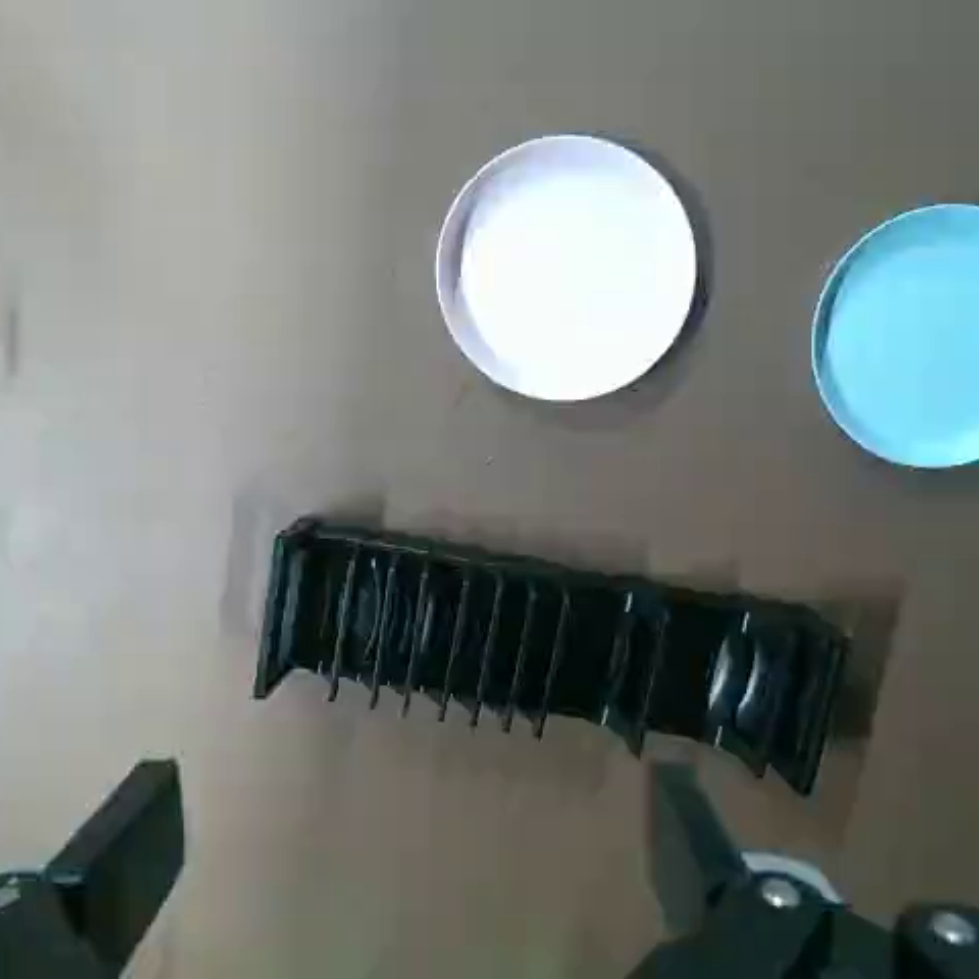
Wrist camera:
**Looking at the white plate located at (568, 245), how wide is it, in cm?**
18.8 centimeters.

